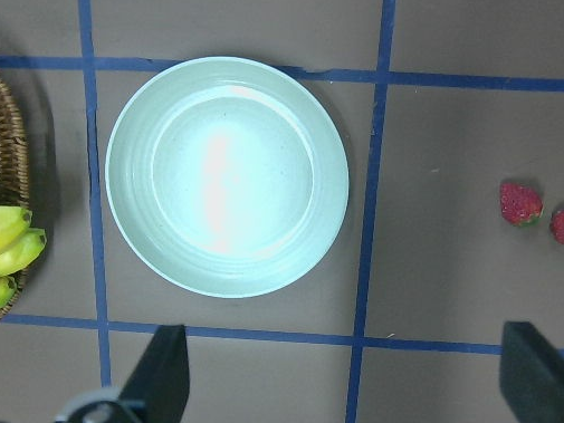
the pale mint-green plate located at column 228, row 175 width estimate ... 8 inches
